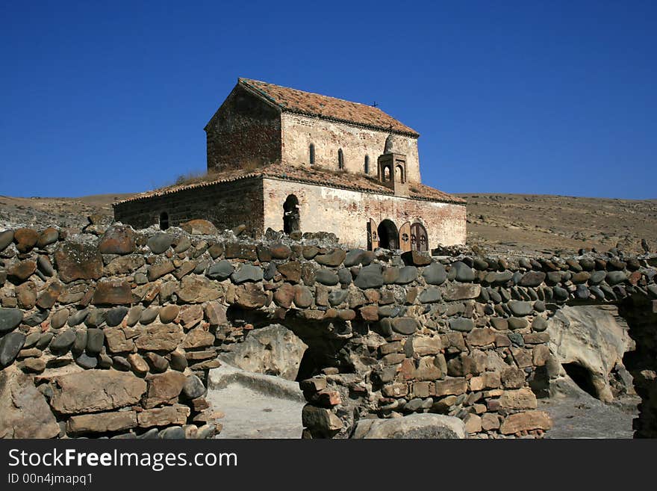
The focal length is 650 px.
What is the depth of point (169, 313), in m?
5.18
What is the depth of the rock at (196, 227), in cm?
572.7
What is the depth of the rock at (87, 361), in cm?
484.0
